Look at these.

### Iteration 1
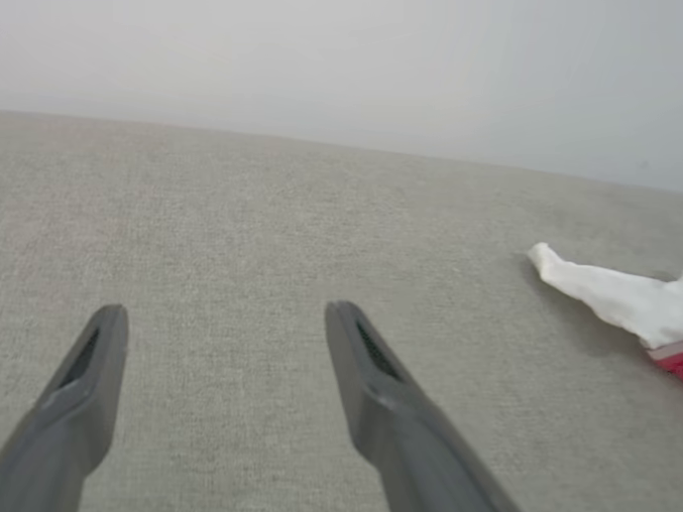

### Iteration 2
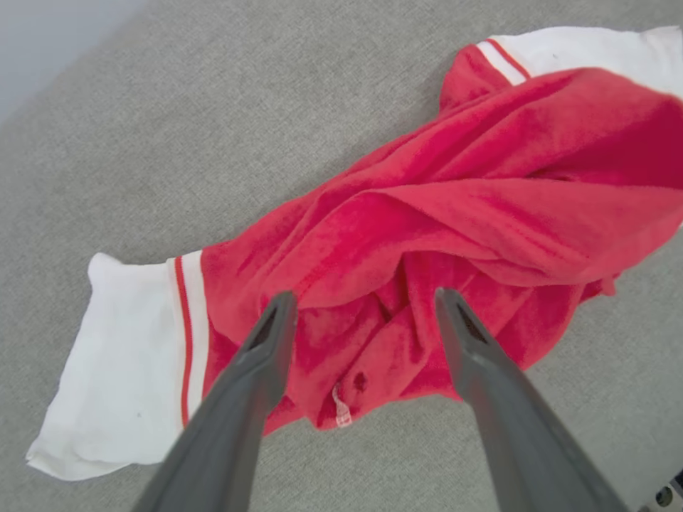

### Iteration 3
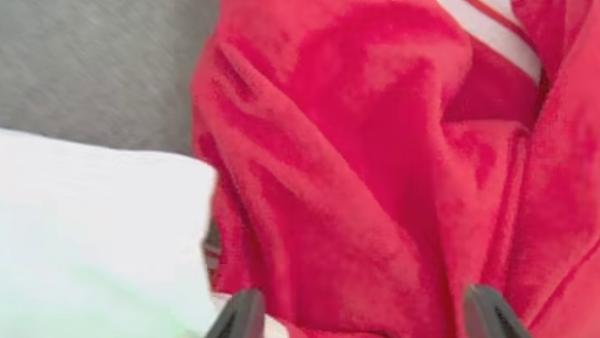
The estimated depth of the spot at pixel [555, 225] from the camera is 153 millimetres.
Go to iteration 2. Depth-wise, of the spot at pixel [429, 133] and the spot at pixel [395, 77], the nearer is the spot at pixel [429, 133].
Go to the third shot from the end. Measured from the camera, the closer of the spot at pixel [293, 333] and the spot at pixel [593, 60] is the spot at pixel [293, 333].
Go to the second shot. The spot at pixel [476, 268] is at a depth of 162 millimetres.
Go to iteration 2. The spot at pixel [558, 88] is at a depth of 151 millimetres.
